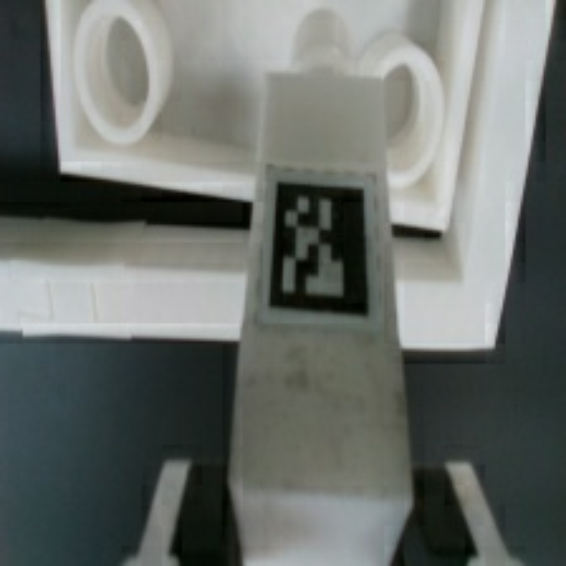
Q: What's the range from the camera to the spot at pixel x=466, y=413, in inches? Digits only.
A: 9.2
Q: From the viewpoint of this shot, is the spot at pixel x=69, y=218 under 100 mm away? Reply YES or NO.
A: NO
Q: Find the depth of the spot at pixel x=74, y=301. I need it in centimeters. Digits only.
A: 18.5
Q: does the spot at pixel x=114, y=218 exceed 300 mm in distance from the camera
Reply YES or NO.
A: NO
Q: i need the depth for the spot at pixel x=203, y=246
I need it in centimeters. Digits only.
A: 19.3
